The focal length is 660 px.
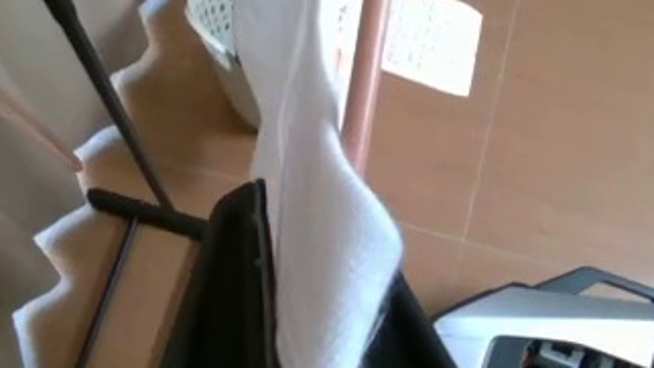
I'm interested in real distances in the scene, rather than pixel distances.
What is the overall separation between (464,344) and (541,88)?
67.6cm

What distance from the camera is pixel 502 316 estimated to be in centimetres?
104.5

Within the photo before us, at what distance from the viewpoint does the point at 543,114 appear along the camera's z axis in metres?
1.46

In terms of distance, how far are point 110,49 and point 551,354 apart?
3.261 feet

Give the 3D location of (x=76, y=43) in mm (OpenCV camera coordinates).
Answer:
(-279, -156, 707)

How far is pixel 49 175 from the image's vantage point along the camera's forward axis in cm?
114.0

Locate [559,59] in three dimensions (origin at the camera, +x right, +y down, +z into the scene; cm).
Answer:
(48.9, -26.3, 150.6)

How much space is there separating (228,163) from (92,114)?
29.9cm

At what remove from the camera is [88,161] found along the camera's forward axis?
136.8 cm

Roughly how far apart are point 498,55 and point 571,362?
694mm

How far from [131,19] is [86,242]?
475mm

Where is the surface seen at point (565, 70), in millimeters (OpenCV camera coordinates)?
(499, -239, 1496)

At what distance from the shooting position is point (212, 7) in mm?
1318

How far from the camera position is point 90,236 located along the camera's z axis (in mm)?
1311

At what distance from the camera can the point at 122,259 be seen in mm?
1290

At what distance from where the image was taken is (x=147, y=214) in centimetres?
131.2

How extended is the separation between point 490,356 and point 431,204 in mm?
412

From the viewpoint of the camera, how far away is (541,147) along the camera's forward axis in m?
1.43
